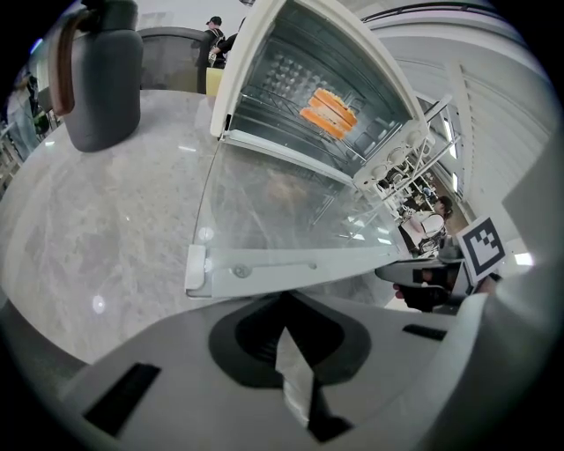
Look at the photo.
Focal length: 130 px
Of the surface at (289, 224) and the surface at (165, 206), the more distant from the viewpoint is the surface at (289, 224).
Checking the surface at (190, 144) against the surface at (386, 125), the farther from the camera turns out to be the surface at (386, 125).
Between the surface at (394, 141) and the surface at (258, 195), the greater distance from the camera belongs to the surface at (394, 141).
